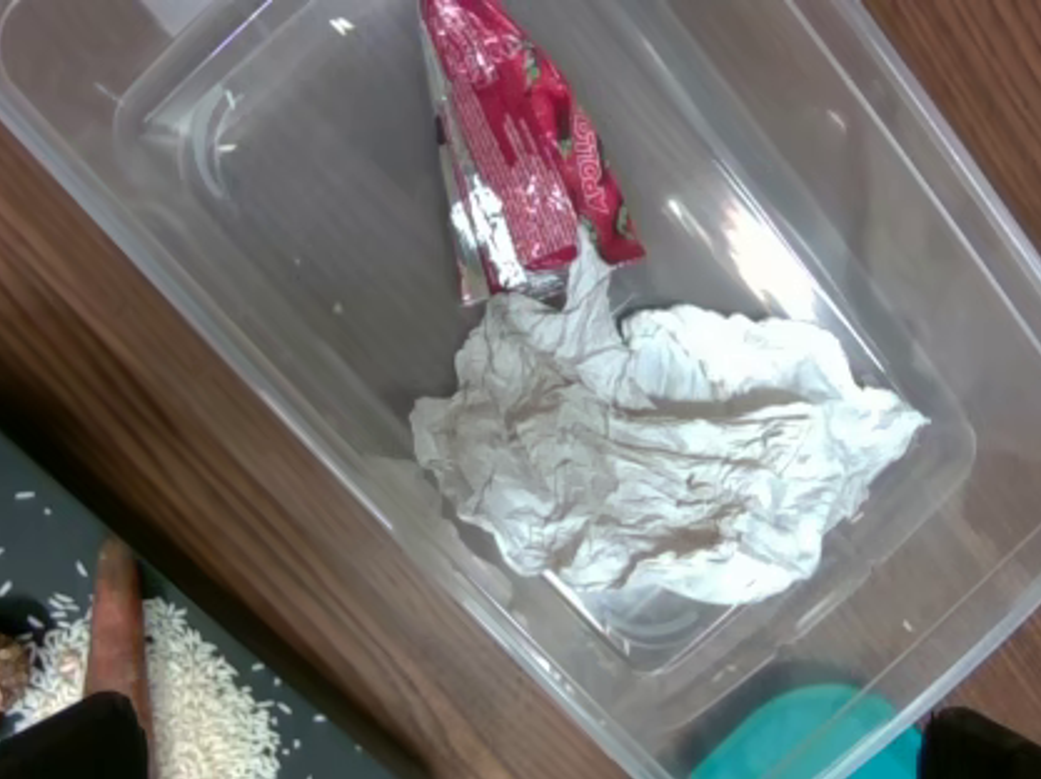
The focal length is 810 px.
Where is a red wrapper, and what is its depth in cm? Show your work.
Location: (527, 176)
Edge pixels: (443, 156), (593, 129)
Apparent size = √((593 - 443)² + (156 - 129)²) = 152 px
Actual size ≈ 5.2 cm
Depth = focal length × actual size / apparent size = 810 × 5.2 / 152 = 27.7 cm
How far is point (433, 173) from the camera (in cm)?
30.1
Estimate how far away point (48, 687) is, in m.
0.31
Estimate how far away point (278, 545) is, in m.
0.32
